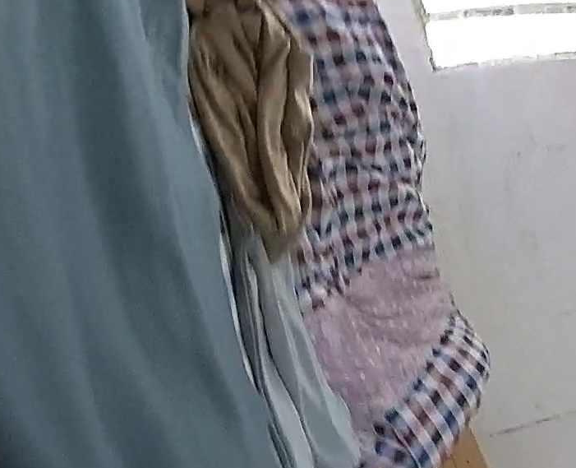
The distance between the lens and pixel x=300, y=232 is 0.4 m.
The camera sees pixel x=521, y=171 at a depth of 1.4 m.
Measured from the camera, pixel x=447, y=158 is 1.4 m away.
